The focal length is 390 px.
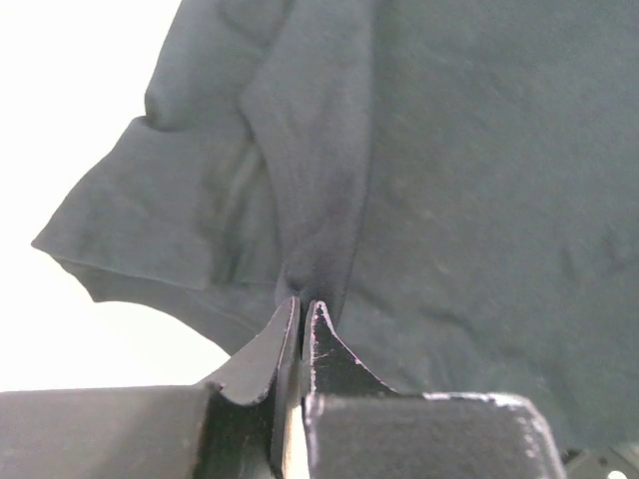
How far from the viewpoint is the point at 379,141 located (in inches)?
9.13

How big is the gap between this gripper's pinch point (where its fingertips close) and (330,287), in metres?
0.078

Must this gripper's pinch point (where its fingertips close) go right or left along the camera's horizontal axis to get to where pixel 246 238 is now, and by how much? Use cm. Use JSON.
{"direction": "left", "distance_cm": 4.2}

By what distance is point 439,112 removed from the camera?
0.744ft

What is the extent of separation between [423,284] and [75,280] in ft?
0.767

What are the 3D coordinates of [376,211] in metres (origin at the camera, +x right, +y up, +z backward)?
(0.032, 0.020, -0.242)

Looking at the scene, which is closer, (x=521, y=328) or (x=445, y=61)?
(x=445, y=61)

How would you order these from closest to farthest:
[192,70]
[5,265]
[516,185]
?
[192,70] < [516,185] < [5,265]

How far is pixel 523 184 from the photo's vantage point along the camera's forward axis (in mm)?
236

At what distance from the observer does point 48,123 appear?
0.234 meters

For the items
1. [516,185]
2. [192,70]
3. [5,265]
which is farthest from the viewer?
[5,265]

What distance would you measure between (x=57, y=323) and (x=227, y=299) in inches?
4.91

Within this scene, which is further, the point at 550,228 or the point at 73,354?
the point at 73,354

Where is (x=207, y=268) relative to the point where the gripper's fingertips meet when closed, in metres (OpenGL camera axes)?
(-0.062, 0.009, -0.082)

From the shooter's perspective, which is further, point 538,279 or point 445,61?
point 538,279

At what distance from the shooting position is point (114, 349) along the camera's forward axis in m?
0.274

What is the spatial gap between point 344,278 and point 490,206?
0.331 feet

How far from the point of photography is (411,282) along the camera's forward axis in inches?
10.02

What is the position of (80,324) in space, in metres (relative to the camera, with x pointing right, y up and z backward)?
(-0.172, -0.057, -0.270)

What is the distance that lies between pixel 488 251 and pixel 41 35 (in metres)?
0.296

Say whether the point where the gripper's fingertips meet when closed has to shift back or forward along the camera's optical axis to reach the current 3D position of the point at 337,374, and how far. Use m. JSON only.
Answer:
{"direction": "back", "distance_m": 0.070}

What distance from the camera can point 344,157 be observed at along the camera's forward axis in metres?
0.226

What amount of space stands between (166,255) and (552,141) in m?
0.238

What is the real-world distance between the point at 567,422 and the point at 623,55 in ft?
0.798

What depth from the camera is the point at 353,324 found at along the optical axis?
0.861ft

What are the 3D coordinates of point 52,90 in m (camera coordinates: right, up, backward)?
(-0.163, 0.091, -0.228)

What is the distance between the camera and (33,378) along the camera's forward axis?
0.925 ft
